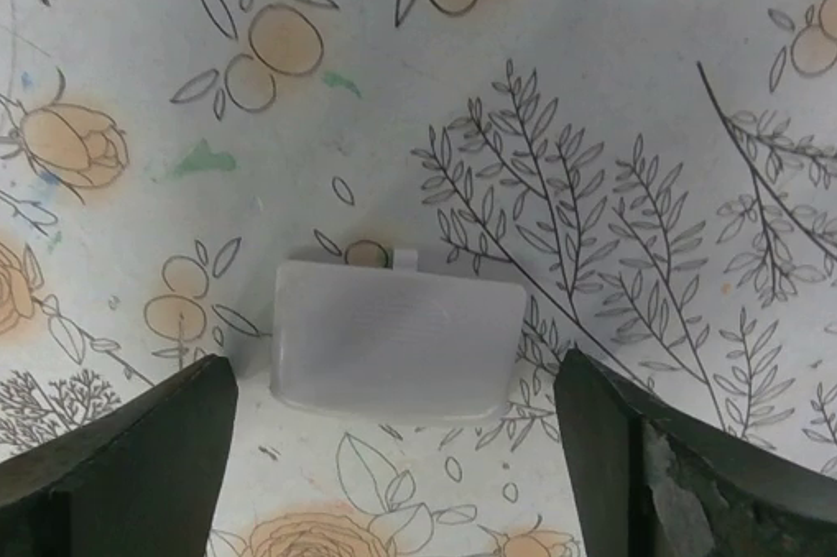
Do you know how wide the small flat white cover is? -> About 5.0 centimeters, judging by the image.
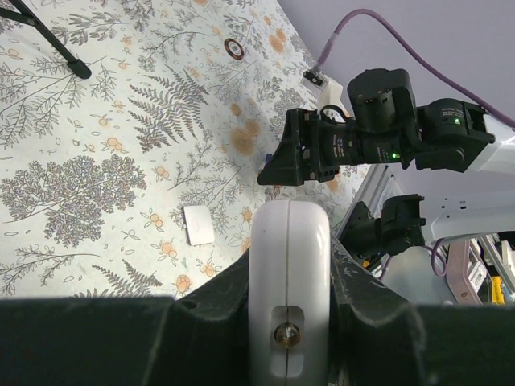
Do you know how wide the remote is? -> About 3.2 centimeters, judging by the image.
